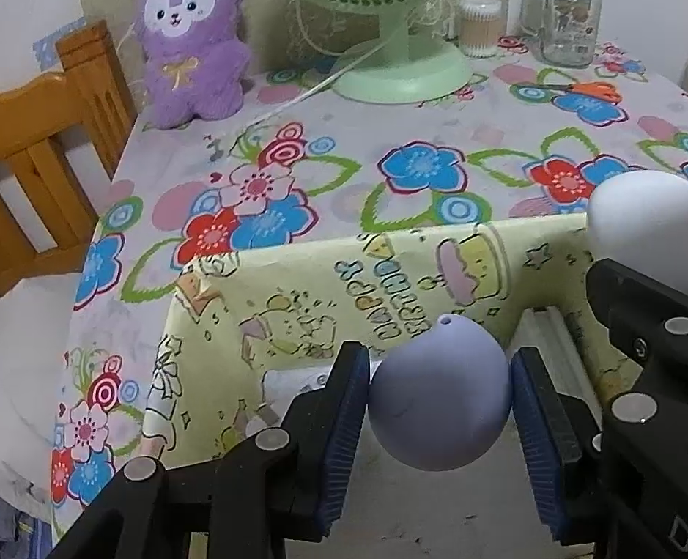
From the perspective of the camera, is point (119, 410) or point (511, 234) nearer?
point (511, 234)

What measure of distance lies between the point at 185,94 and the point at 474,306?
419 millimetres

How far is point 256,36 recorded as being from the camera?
0.533 metres

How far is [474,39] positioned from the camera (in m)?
0.513

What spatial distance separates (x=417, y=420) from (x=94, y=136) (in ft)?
2.005

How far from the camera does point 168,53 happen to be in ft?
1.431

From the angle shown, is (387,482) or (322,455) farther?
(387,482)

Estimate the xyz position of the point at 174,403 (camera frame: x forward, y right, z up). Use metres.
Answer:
(0.161, -0.067, -0.047)

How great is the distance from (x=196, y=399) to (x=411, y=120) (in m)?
0.354

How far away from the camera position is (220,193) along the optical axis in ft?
1.304

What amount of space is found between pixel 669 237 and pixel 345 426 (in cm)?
10.5

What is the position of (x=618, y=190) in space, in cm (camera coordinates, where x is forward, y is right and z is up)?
(12.0, 8.5, 2.7)

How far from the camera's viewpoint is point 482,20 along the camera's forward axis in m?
0.488

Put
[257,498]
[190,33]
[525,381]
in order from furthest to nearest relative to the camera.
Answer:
[190,33]
[525,381]
[257,498]

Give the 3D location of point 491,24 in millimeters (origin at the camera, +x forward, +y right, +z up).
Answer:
(495, 180, 331)

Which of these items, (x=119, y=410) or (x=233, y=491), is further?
(x=119, y=410)

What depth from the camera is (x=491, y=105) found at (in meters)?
0.435

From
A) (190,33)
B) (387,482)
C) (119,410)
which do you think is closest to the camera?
(387,482)

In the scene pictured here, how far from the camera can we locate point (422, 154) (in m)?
0.389

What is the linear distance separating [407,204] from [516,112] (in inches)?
7.34

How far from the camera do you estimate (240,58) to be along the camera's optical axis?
467 mm

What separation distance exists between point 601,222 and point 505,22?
594mm

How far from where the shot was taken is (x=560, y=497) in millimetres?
66
